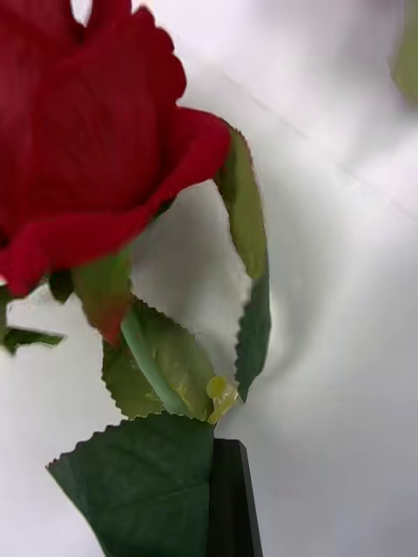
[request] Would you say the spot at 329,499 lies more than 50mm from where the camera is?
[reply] Yes
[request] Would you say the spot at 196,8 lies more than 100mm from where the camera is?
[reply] Yes
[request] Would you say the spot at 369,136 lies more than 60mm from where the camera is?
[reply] Yes
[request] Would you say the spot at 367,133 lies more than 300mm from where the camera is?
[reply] No
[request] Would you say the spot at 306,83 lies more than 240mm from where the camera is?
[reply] No
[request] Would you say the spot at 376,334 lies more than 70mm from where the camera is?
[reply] Yes
